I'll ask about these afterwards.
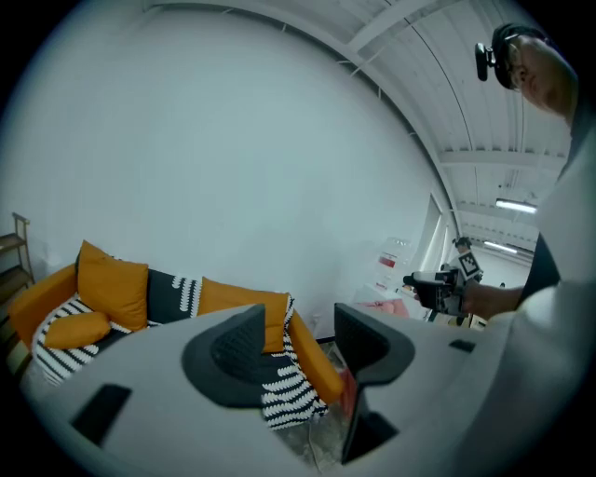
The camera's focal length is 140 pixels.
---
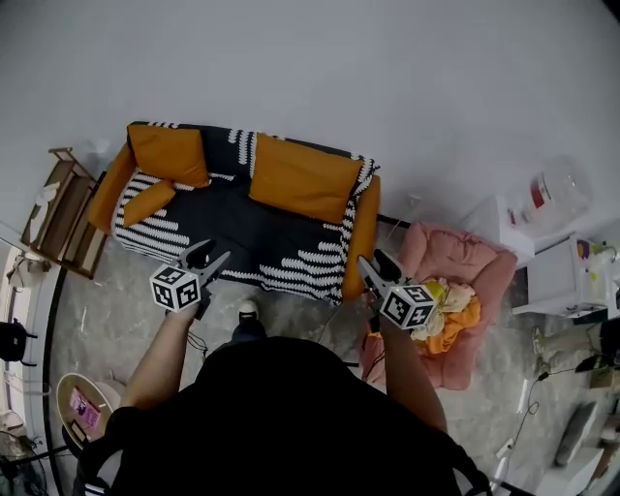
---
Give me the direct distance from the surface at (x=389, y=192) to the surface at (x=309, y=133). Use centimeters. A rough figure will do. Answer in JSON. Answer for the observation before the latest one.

{"answer_cm": 98}

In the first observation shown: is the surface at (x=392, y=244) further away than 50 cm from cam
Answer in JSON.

{"answer": true}

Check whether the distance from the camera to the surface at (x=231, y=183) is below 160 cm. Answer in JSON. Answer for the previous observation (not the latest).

{"answer": true}

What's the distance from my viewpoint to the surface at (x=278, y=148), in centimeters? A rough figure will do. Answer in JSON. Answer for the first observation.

{"answer_cm": 76}

